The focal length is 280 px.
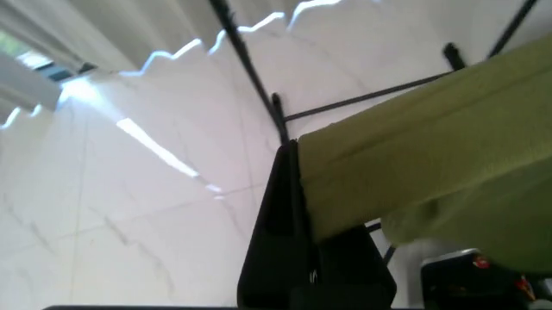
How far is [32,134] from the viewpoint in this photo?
4.732 feet

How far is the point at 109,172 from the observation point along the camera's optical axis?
1.256 m

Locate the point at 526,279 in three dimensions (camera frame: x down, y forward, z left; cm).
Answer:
(27.3, 61.4, -55.7)

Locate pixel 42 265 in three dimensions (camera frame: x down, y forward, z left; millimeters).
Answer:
(454, 1149, 954)

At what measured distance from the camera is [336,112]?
1121mm

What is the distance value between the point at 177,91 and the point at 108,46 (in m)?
0.372

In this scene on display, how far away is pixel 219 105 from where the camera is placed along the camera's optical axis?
4.137 ft

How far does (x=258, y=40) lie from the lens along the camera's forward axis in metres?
1.356

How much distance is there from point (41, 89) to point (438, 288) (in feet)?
6.090

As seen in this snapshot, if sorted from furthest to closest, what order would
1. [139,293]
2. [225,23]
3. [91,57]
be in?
[91,57], [139,293], [225,23]

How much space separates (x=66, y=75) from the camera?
151.7 centimetres

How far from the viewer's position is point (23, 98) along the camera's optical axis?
54.20 inches

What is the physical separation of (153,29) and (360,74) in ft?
3.204

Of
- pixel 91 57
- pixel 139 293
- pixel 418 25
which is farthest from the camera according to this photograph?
pixel 91 57

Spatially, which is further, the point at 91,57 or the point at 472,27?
the point at 91,57

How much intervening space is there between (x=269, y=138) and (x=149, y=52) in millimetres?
825

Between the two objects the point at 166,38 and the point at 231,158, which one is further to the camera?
the point at 166,38

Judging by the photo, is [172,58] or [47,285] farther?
[172,58]

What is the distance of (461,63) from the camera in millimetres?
1053

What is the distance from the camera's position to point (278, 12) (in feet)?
4.394

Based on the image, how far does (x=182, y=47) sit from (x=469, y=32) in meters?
1.296

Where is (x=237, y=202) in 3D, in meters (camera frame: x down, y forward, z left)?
(0.179, 1.073, 0.137)

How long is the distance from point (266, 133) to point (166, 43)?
735 mm
